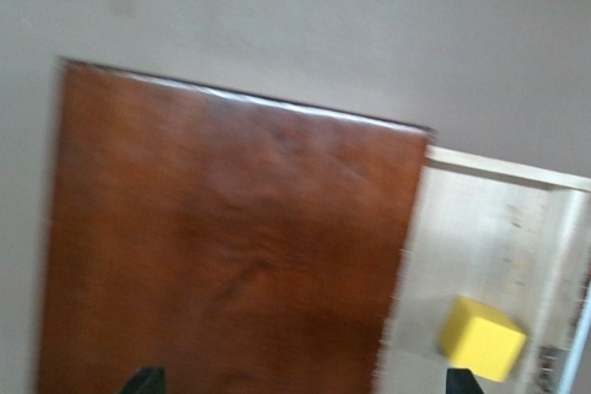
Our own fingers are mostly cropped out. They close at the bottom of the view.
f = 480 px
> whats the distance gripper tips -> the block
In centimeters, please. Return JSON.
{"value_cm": 27.2}
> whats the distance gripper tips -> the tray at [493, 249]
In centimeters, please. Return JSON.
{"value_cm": 31.7}
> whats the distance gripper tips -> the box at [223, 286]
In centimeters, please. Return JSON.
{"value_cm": 19.3}
